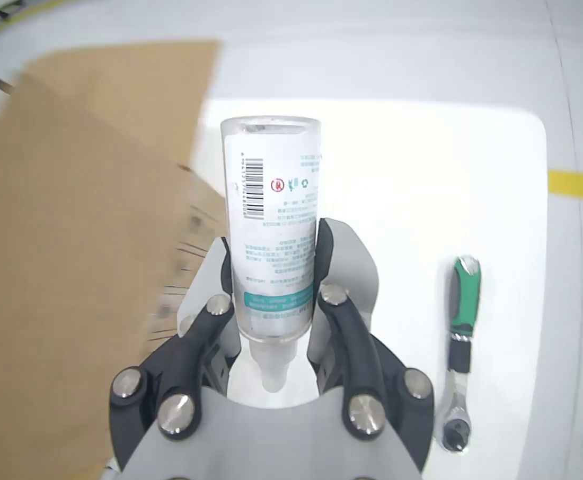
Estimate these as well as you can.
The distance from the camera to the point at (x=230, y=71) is 125 cm.
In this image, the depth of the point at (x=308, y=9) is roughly 126 cm.
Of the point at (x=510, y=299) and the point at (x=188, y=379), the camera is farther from the point at (x=510, y=299).
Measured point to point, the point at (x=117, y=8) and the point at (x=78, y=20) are 39 cm apart.
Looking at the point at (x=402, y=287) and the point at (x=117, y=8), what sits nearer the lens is the point at (x=402, y=287).
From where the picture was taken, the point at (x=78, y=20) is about 172 cm away.
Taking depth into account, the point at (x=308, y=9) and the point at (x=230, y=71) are 55 cm apart.
